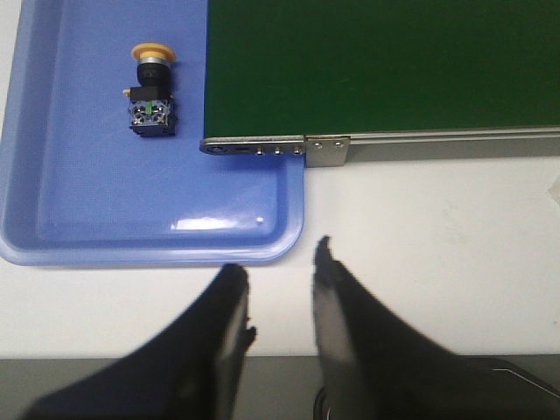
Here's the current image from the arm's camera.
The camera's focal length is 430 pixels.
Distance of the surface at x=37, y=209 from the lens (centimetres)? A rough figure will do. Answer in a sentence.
The surface at x=37, y=209 has a depth from the camera of 38 centimetres.
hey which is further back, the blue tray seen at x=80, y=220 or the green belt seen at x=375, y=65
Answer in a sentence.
Comparing the green belt seen at x=375, y=65 and the blue tray seen at x=80, y=220, the more distant object is the blue tray.
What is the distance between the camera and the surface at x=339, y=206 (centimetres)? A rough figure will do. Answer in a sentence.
The surface at x=339, y=206 appears at a camera distance of 36 centimetres.
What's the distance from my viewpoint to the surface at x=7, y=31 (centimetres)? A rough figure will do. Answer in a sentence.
The camera is separated from the surface at x=7, y=31 by 43 centimetres.
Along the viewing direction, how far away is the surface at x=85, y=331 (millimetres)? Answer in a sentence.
The surface at x=85, y=331 sits 353 millimetres from the camera.
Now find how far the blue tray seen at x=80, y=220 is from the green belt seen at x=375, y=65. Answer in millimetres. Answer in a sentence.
From the green belt seen at x=375, y=65 to the blue tray seen at x=80, y=220 it is 280 millimetres.
